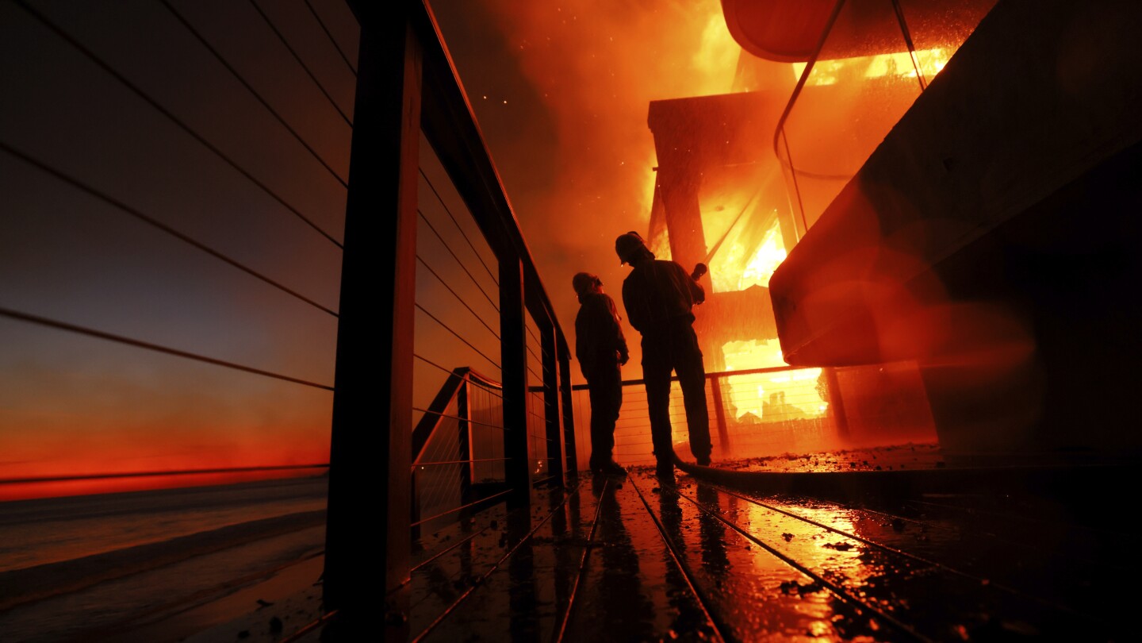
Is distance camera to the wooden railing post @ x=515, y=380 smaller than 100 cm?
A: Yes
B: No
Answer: B
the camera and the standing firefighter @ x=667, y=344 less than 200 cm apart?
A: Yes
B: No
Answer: B
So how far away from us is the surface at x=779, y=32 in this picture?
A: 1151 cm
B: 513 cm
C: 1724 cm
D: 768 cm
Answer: B
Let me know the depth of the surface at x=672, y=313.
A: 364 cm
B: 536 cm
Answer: A
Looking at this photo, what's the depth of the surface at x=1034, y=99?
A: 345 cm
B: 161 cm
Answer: B
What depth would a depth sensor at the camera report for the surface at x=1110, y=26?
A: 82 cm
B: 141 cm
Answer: B
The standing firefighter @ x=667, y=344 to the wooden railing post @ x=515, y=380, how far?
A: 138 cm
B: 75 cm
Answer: A
